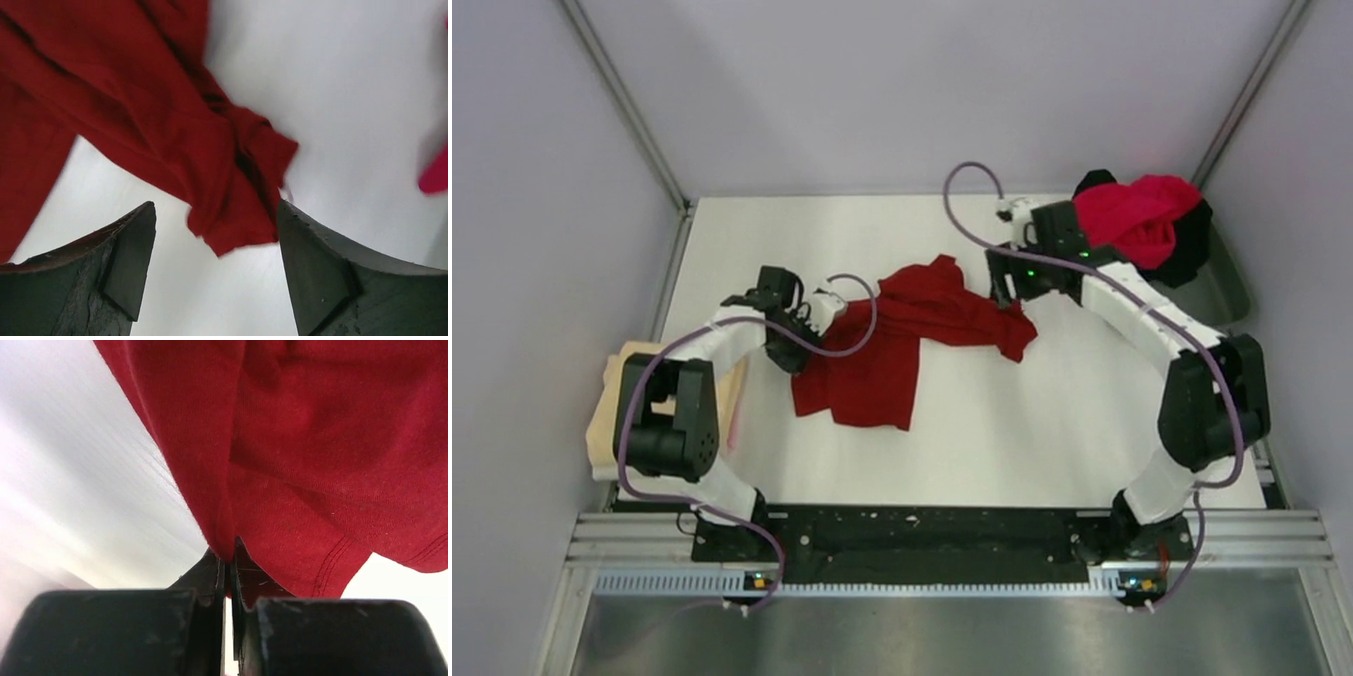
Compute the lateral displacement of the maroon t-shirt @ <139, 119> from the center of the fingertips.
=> left 62 millimeters
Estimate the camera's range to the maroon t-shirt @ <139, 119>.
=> 217 millimeters
